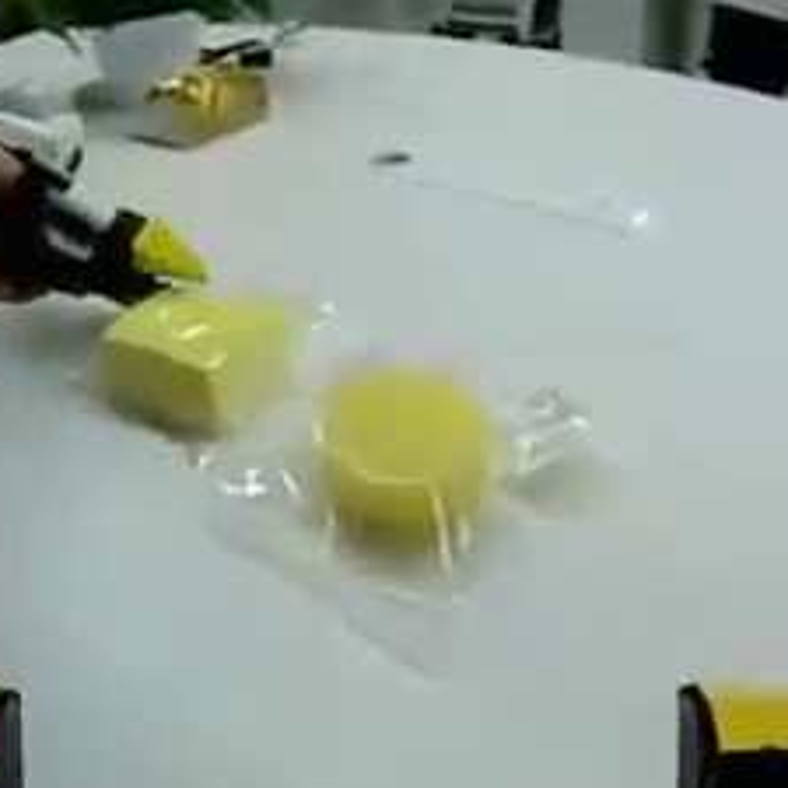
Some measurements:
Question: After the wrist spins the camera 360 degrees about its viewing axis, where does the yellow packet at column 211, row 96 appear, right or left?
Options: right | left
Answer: left

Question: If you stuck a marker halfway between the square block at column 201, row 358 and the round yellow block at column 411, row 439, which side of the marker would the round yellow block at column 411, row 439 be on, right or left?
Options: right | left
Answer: right

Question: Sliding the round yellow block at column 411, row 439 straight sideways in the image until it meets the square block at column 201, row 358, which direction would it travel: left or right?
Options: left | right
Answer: left

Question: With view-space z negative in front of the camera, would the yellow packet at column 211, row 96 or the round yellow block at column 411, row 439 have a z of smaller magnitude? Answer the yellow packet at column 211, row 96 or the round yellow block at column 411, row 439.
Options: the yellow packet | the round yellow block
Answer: the round yellow block

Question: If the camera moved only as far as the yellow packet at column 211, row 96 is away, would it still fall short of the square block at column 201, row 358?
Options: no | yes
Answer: no

